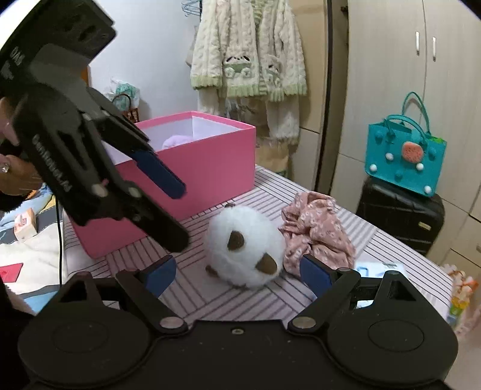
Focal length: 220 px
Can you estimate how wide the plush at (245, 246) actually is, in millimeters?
I'd estimate 77 mm.
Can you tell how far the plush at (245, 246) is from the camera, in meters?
It's about 0.183 m away.
